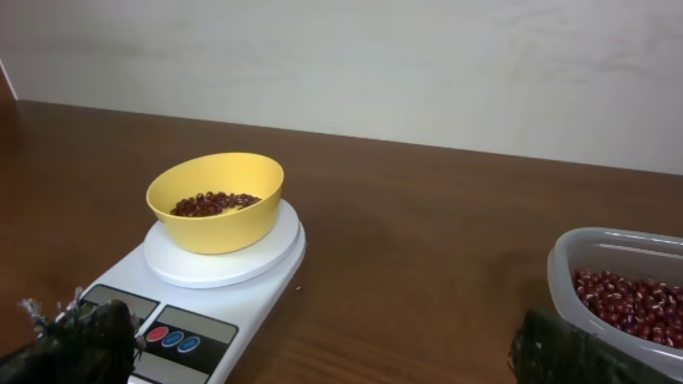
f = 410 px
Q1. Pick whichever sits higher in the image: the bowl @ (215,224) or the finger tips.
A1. the bowl @ (215,224)

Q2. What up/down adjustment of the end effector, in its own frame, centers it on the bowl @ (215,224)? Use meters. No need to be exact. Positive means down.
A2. 0.09

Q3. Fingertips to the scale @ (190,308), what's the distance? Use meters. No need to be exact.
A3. 0.25

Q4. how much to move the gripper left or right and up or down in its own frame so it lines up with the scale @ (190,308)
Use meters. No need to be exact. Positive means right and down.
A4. -0.11, 0.15

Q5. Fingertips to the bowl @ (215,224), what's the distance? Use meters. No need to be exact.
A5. 0.23

